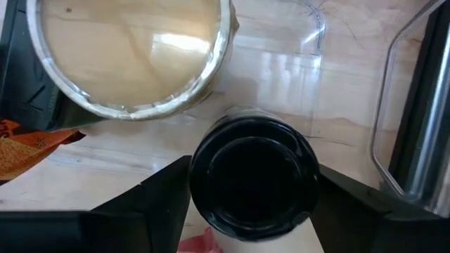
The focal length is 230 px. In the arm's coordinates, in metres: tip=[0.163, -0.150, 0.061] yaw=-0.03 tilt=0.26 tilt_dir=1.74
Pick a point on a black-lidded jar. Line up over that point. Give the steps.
Black-lidded jar: at (254, 175)
Where the gripper would land: (247, 166)
Offset right in the picture ≈ 0.001 m
Offset up in the picture ≈ 0.006 m, ignoring height (the point only appears below the landing spot because of the viewpoint)
Picture right, in the arm's axes = (cos(yaw), sin(yaw)) = (cos(-0.03), sin(-0.03)) = (1.000, -0.030)
Picture up, in the arm's axes = (-sin(yaw), cos(yaw)) = (0.030, 1.000)
Move = offset right · picture right + offset up · picture up = 0.001 · (1.000, -0.030) + 0.006 · (0.030, 1.000) = (0.001, 0.006) m
New position = tip + move = (0.163, -0.150) + (0.001, 0.006) = (0.164, -0.144) m
Distance to move = √(0.001² + 0.006²) = 0.006 m
Lined up before moving (within 0.02 m)? 0.006 < 0.02, so yes
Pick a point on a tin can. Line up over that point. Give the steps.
Tin can: at (130, 57)
Where the gripper would land: (247, 166)
Offset right in the picture ≈ -0.036 m
Offset up in the picture ≈ 0.043 m
Picture right, in the arm's axes = (cos(yaw), sin(yaw)) = (cos(-0.03), sin(-0.03)) = (1.000, -0.030)
Picture up, in the arm's axes = (-sin(yaw), cos(yaw)) = (0.030, 1.000)
Move = offset right · picture right + offset up · picture up = -0.036 · (1.000, -0.030) + 0.043 · (0.030, 1.000) = (-0.035, 0.044) m
New position = tip + move = (0.163, -0.150) + (-0.035, 0.044) = (0.128, -0.106) m
Distance to move = √((-0.035)² + 0.044²) = 0.056 m
Lined up before moving (within 0.02 m)? 0.056 ≥ 0.02, so no
